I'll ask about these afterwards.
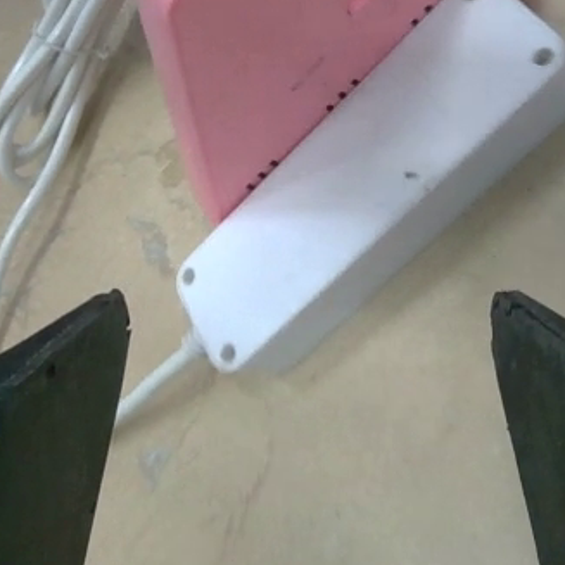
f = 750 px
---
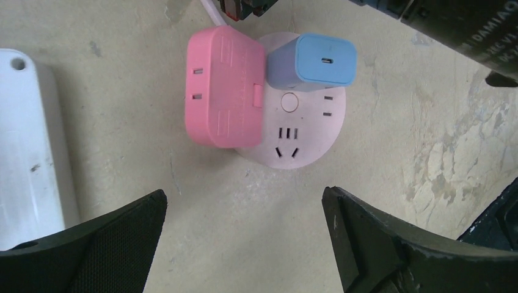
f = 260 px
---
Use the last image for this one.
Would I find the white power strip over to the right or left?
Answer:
Left.
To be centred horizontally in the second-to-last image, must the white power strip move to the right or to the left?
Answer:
Left.
